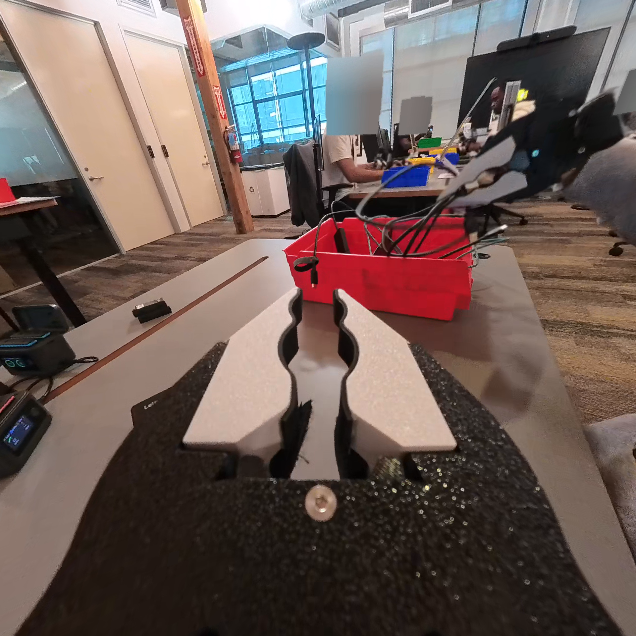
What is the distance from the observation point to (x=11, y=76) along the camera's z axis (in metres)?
2.543

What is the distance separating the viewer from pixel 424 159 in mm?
2113

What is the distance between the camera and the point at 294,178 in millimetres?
2113

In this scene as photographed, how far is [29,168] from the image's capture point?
2.737 meters

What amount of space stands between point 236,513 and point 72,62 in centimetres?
482.8

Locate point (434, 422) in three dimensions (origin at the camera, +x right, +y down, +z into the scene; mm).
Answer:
(30, 27, 68)

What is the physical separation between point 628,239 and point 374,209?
70.26 inches

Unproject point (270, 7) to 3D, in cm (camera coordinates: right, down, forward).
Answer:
(-65.2, -425.5, 366.0)

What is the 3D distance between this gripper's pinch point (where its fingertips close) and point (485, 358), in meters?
0.285

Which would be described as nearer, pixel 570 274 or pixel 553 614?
pixel 553 614

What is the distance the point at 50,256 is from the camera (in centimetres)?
300.1

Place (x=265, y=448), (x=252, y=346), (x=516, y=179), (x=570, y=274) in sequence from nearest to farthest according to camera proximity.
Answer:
(x=265, y=448) < (x=252, y=346) < (x=516, y=179) < (x=570, y=274)

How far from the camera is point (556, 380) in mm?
295

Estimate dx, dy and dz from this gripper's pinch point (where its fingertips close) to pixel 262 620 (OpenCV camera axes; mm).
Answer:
(-8, 58, -115)

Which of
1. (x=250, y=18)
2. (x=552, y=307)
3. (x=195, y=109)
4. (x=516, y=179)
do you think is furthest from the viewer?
(x=195, y=109)

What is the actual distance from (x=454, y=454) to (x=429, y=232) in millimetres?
511

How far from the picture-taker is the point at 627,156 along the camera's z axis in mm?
326

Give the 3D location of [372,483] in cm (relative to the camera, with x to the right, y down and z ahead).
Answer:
(1.1, 3.2, 5.2)

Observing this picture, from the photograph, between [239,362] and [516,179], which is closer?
[239,362]

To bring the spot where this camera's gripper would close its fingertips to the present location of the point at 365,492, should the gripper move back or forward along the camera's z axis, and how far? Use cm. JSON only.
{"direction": "back", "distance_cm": 10.1}

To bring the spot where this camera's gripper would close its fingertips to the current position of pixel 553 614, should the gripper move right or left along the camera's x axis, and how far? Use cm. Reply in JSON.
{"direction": "right", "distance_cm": 3.4}

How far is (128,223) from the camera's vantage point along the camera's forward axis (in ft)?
11.991

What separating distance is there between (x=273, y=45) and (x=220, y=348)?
19.446 ft

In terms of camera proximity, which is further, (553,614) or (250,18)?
(250,18)

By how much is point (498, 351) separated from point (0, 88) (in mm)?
4442

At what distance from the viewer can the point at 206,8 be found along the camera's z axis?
3725mm

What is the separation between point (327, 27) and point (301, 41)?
3340mm
